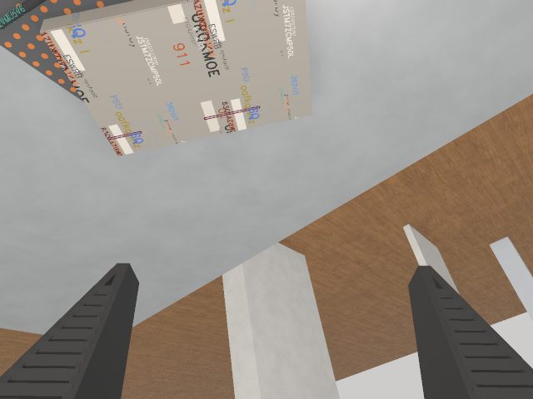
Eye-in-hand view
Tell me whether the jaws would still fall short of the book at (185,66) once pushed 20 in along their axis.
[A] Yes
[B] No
[B]
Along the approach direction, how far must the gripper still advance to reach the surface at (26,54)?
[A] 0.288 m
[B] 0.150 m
[A]
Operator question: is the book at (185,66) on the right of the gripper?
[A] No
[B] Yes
[A]
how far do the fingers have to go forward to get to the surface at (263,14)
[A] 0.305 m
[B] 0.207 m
[A]
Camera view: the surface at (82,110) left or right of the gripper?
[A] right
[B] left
[B]
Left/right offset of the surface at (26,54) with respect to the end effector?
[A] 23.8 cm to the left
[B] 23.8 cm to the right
[A]
